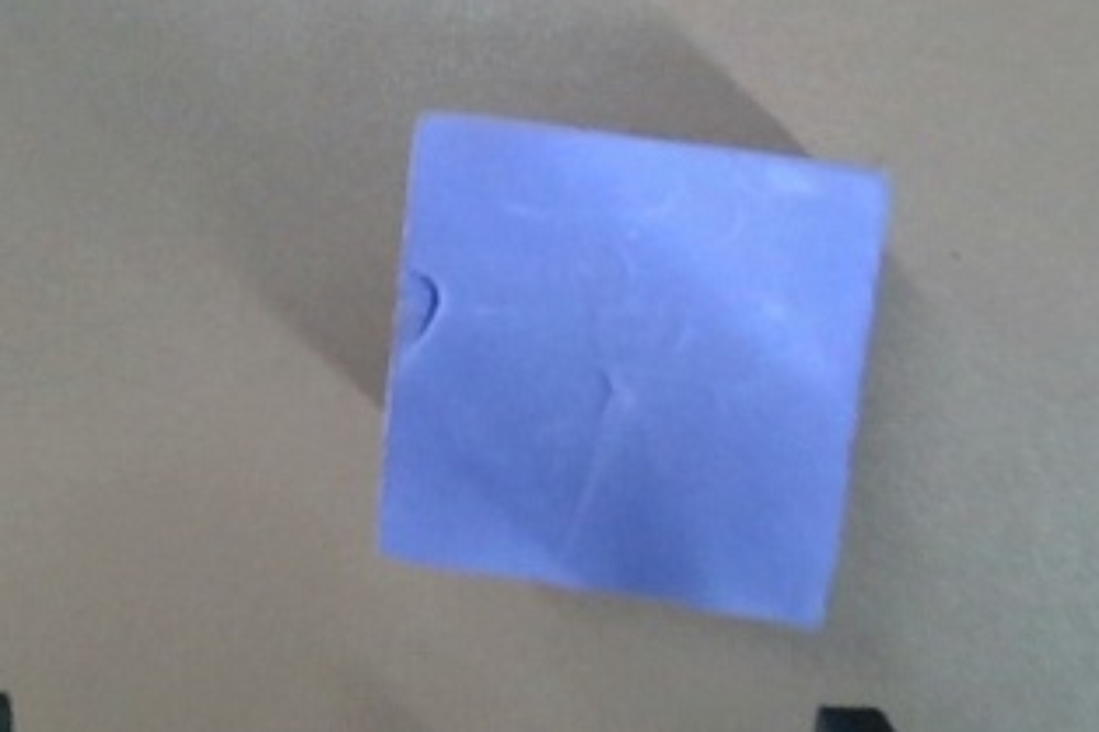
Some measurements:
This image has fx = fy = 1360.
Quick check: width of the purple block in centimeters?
I'd put it at 6.0 cm.
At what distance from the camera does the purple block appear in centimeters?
That's 17.5 cm.
